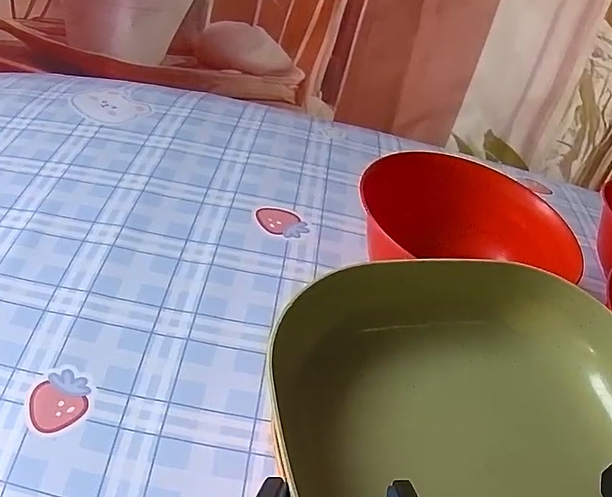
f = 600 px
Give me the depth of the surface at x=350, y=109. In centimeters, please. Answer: 52.5 centimetres.
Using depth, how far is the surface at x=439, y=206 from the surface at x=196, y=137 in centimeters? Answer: 15.5 centimetres.
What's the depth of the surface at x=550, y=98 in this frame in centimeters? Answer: 47.8 centimetres.
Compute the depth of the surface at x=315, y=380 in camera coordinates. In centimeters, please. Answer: 18.8 centimetres.
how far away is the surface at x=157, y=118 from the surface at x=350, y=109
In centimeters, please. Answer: 20.5 centimetres.
